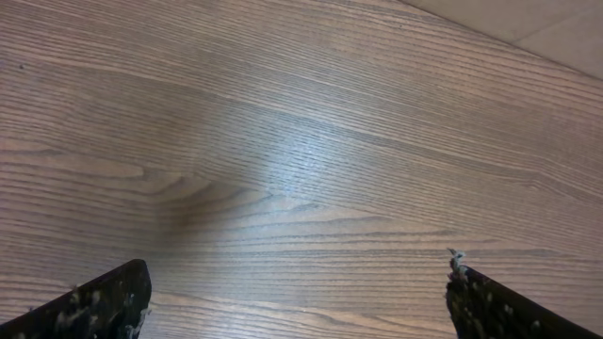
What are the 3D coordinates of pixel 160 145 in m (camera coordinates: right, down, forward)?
(-0.146, -0.025, 0.312)

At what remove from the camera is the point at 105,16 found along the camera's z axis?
0.29m

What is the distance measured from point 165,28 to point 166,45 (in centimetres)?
1.7

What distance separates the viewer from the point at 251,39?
1.078 ft

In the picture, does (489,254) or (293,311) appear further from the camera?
(489,254)

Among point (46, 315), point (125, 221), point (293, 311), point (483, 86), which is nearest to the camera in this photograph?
point (46, 315)

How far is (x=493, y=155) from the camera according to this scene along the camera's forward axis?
0.41m

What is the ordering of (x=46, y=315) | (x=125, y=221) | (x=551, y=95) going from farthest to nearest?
(x=551, y=95)
(x=125, y=221)
(x=46, y=315)

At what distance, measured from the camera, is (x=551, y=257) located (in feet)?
1.44

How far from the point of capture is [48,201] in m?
0.29

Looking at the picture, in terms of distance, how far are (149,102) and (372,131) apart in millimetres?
247

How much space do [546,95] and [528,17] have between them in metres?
0.14

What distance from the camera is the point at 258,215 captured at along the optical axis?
0.34 m

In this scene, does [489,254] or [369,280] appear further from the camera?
[489,254]

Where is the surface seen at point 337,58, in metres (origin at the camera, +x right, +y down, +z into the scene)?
(0.040, -0.128, 0.352)

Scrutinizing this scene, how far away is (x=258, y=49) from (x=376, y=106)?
151mm

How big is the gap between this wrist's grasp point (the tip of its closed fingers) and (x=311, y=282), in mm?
278

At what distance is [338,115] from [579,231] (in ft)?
1.35

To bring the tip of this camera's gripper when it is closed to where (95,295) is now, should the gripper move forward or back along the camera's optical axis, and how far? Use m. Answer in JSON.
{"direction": "back", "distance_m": 0.024}

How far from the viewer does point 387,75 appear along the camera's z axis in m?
0.37

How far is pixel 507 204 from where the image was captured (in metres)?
0.42

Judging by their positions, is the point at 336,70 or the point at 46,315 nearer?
the point at 46,315

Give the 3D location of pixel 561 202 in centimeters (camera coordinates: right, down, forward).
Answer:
(37.4, 4.8, 44.0)

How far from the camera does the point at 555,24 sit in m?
0.34

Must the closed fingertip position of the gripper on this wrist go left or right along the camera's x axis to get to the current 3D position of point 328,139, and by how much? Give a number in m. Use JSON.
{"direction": "right", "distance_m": 0.030}

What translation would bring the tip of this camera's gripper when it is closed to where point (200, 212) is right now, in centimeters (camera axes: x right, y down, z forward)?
(-10.8, 1.1, 22.8)

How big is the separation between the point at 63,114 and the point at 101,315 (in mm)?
295
